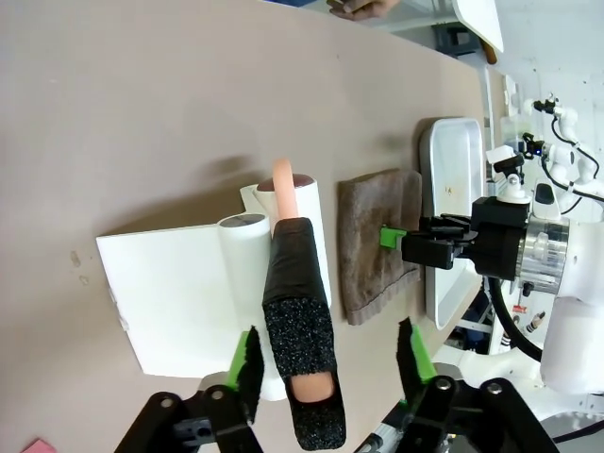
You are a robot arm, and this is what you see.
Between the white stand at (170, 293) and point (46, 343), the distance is 9.1 cm.
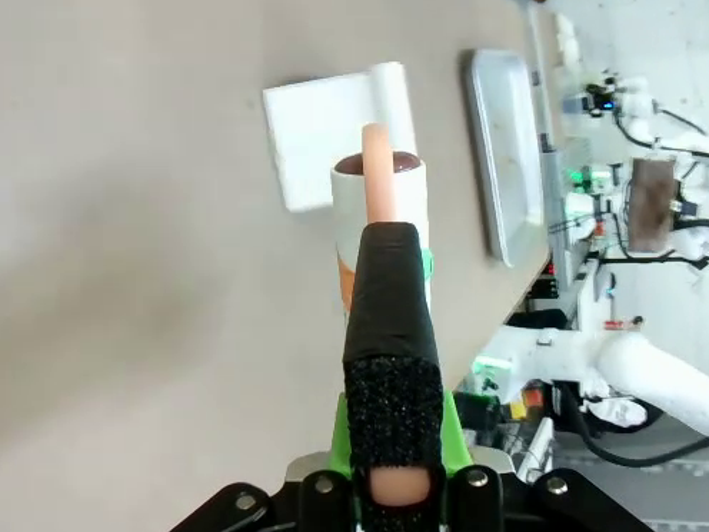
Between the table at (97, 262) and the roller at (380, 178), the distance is 19.6 cm.
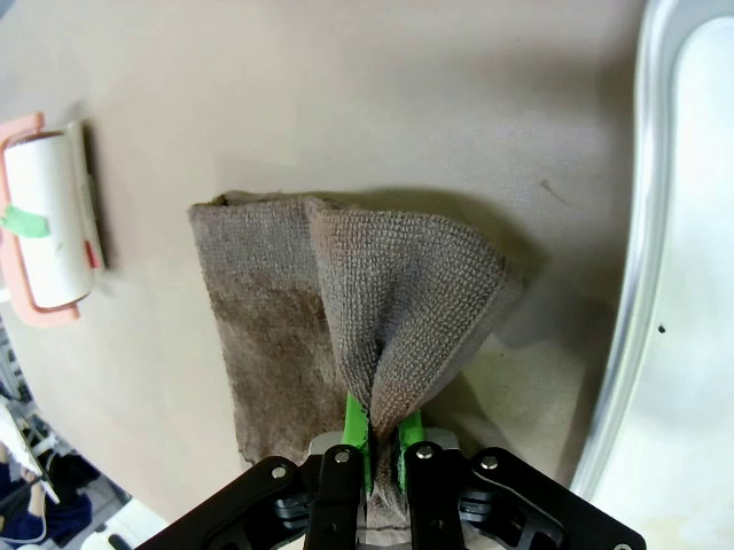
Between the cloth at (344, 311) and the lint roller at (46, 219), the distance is 20.1 cm.
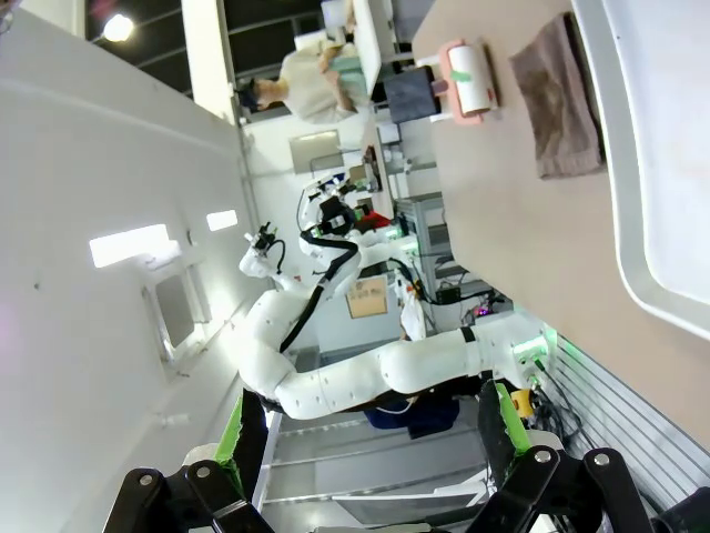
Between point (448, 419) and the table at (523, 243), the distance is 252.6 cm.
